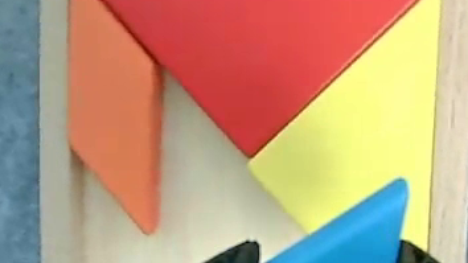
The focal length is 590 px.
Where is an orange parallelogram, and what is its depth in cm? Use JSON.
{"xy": [118, 115], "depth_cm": 16.8}
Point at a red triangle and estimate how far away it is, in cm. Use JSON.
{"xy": [263, 45], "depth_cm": 15.9}
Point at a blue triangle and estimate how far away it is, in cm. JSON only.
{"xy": [341, 261], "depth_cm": 11.3}
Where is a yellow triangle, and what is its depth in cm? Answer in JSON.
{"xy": [361, 156], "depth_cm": 15.8}
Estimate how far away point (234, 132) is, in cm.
16.2
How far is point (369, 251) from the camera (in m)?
0.11
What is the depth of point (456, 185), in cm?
15.5
